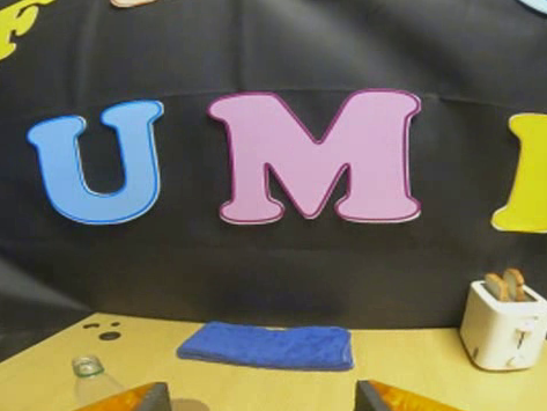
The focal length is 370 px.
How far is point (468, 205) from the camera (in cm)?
66.3
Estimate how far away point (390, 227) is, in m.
0.72
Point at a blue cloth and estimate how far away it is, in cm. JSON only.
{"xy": [305, 347], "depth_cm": 77.6}
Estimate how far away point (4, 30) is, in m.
0.66
